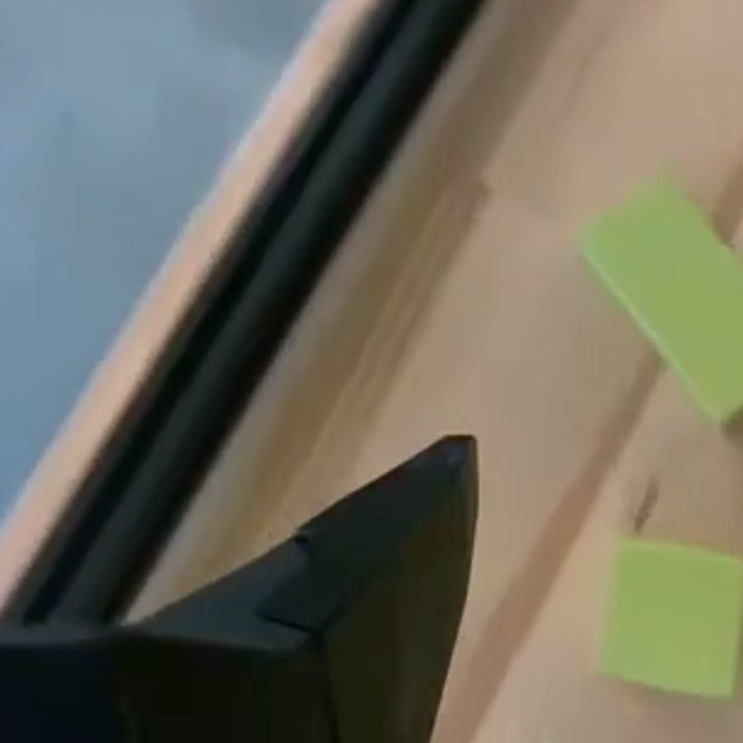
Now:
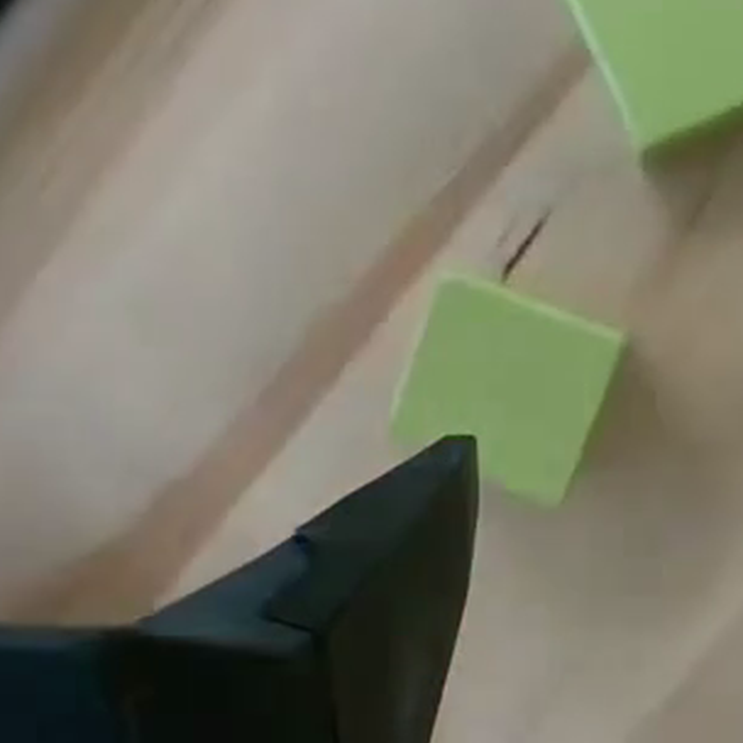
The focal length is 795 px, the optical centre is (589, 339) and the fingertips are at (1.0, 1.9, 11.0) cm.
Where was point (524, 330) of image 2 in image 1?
[679, 572]
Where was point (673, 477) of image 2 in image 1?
out of view
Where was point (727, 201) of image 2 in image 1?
out of view
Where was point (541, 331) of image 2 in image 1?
[687, 568]
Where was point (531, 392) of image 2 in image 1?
[694, 617]
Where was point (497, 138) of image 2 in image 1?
[610, 431]
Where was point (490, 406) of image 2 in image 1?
[665, 633]
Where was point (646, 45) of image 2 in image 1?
[705, 351]
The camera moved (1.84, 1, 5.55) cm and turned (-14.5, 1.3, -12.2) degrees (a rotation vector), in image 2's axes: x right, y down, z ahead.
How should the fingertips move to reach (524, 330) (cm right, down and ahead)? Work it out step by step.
In image 1: (679, 572)
Lens distortion: small
With the camera's turn undone = (679, 572) rotated by (14.5, -1.3, 12.2) degrees = (629, 377)
Parallax in x = 629 - 524 = 105 px
Pixels from centre = 629 - 589 = 40 px
Depth = (focal length * move right - pixels from centre * move ahead) / parallax = (795 * 1.84 - 40 * 5.55) / 105 = (1462.8 - 222) / 105 = 1240.8 / 105 = 11.8 cm
Right of the camera = (x - centre x) * depth / focal length = (524 - 589) * 11.8 / 795 = -1.0 cm
Down from the camera = (y - centre y) * depth / focal length = (330 - 339) * 11.8 / 795 = -0.1 cm
From the fingertips = (right, down, depth) - fingertips = (-1.0, -0.1, 11.8) - (1.0, 1.9, 11.0) = (-2.0, -2.0, 0.8) cm
Would the fingertips close on that exact spot? maybe
